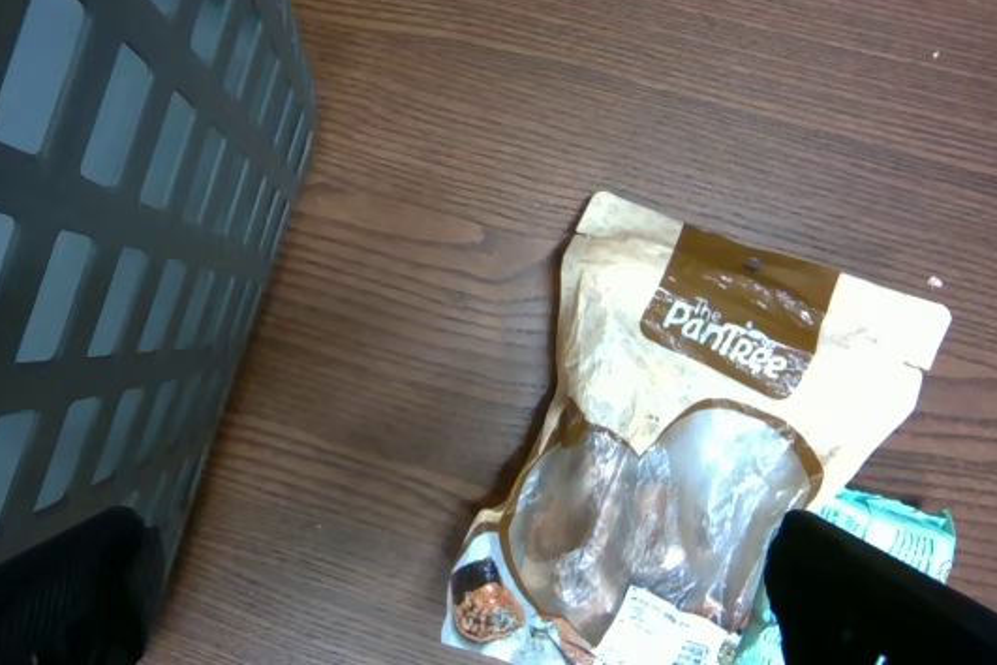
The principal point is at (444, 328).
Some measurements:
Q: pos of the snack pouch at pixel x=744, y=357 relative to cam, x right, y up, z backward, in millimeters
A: (128, -12, -259)
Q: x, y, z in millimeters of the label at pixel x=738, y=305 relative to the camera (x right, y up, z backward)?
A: (127, 10, -262)
